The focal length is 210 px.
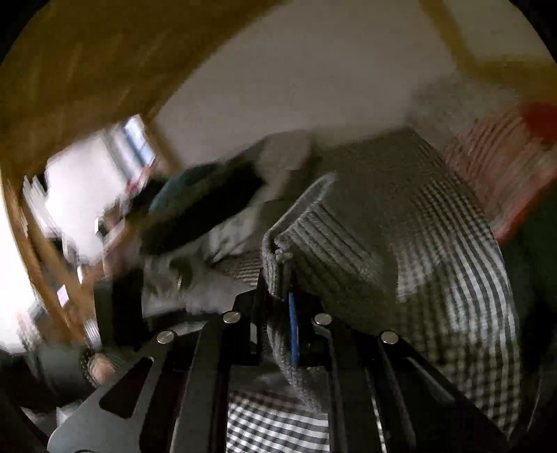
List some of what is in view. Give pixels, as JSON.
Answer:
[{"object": "grey knitted garment", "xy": [278, 251]}]

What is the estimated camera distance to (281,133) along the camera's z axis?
108.1 centimetres

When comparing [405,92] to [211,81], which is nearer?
[405,92]

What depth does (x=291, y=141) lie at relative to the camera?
3.282 ft

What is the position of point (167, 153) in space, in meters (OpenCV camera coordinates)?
(-0.840, -0.572, 1.401)

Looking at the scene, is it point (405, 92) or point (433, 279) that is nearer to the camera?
point (433, 279)

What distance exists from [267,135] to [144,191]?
1022 millimetres

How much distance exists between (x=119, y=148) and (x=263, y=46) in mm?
2081

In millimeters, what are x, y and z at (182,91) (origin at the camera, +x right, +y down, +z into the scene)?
(-618, -892, 1085)

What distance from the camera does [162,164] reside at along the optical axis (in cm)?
141.4

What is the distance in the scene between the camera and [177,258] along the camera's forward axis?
2.102 ft

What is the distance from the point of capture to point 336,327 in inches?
2.89

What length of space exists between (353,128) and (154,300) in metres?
1.096

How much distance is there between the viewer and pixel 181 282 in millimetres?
557

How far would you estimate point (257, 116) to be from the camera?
41.93 inches

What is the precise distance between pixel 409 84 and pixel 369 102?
23.4 centimetres

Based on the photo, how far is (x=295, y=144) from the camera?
97.2cm
